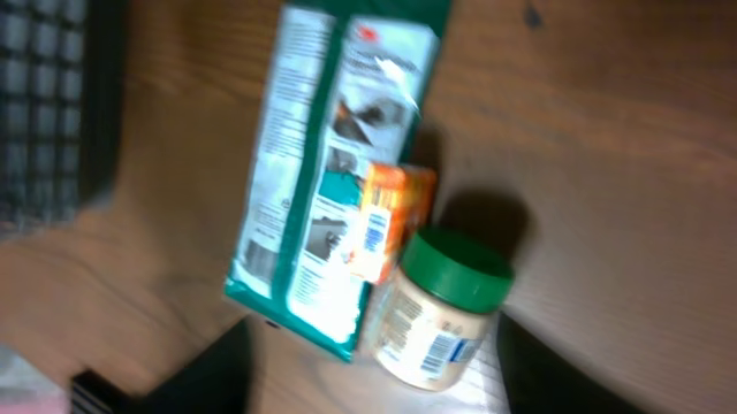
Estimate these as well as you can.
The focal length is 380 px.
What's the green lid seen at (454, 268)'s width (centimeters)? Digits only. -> 6.1
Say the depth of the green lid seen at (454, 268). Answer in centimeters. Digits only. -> 20.1
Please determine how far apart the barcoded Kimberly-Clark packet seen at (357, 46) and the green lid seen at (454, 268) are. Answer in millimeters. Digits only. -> 170
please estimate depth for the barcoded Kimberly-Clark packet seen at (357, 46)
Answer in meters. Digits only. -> 0.267
